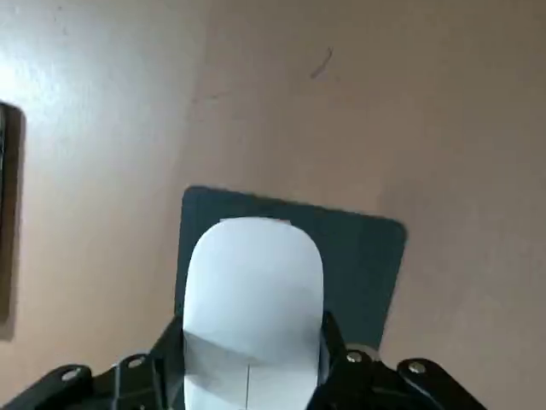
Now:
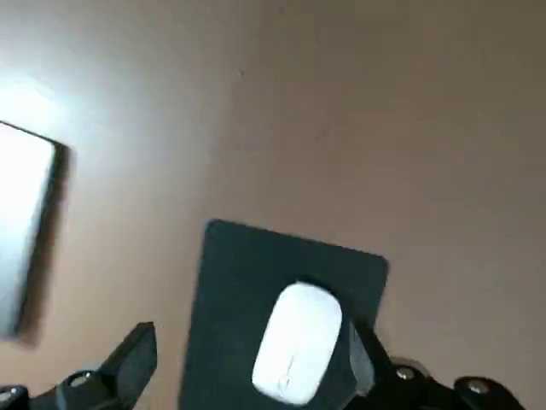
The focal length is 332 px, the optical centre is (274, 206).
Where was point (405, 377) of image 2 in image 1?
on the gripper
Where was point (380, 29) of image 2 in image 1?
out of view
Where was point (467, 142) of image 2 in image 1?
[521, 65]
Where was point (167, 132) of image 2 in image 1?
[127, 83]
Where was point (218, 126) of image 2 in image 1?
[189, 70]
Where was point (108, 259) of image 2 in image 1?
[74, 244]
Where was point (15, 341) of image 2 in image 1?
out of view
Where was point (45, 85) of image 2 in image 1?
out of view
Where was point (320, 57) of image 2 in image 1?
out of view
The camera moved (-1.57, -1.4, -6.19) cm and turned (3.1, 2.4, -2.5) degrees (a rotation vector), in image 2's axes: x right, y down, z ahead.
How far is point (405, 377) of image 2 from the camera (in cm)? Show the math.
In image 1: it moves with the camera, so can't triangulate
Estimated depth ≈ 9.3 cm
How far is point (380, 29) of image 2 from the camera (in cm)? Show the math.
In image 1: out of view, so can't triangulate
Estimated depth ≈ 26.1 cm
